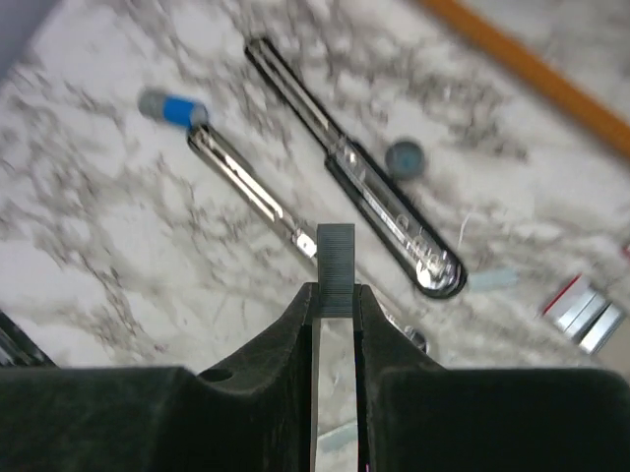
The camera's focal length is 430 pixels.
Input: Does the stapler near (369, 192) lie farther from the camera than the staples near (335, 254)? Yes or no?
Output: Yes.
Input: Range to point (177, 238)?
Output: Roughly 41.0 cm.
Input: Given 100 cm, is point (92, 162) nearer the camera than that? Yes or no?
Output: Yes.
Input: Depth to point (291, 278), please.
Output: Roughly 36.7 cm.
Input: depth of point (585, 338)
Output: Roughly 28.3 cm.
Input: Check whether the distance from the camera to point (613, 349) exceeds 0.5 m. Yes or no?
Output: No.
